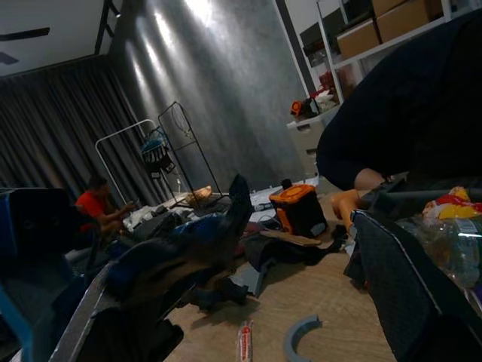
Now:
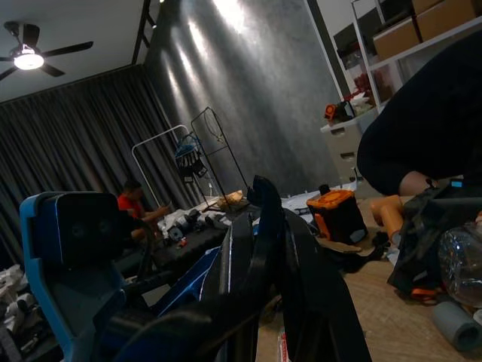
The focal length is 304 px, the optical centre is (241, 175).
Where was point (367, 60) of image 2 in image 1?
[332, 59]
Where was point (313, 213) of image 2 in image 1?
[276, 207]
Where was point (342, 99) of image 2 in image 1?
[308, 96]
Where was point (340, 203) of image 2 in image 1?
[300, 197]
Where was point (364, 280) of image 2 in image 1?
[323, 272]
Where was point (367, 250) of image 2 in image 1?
[327, 242]
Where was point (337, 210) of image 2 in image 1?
[297, 204]
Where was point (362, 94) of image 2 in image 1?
[327, 92]
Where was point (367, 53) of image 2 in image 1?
[332, 51]
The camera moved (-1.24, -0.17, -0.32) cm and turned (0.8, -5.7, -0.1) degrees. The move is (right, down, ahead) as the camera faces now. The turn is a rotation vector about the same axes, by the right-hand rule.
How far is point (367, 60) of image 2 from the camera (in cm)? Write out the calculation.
Same point in image 1: (332, 59)
Lens distortion: small
Without the rotation = (332, 59) rotated by (-0.8, 5.7, 0.1) degrees = (366, 60)
Parallax in x = 366 - 367 = -1 px, too small to triangulate
Depth by eye ≈ 149.6 cm
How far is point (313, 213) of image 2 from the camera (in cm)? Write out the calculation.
Same point in image 1: (276, 207)
Lens distortion: small
Without the rotation = (276, 207) rotated by (-0.8, 5.7, 0.1) degrees = (307, 212)
Parallax in x = 307 - 313 = -6 px, too small to triangulate
Depth by eye ≈ 55.6 cm
